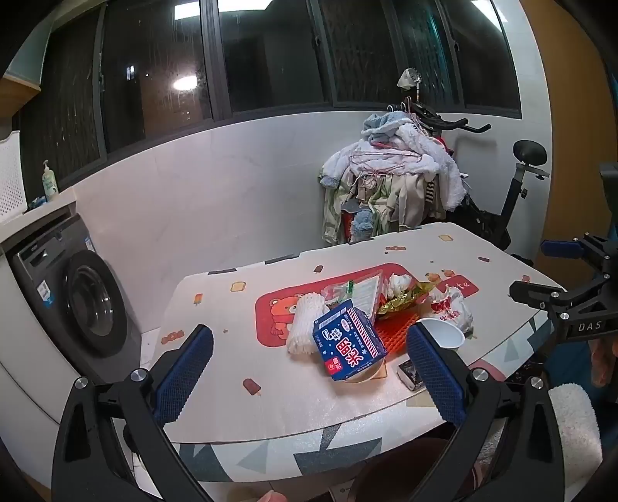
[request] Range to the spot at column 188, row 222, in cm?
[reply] roughly 112.8 cm
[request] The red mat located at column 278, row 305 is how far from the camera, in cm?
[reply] roughly 52.9 cm
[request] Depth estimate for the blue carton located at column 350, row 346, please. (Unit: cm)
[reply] roughly 31.5 cm
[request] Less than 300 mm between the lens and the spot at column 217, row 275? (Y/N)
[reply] N
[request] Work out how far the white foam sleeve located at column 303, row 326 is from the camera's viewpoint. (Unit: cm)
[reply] roughly 39.2 cm
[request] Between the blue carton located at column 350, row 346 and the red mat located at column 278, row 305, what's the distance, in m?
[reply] roughly 0.248 m
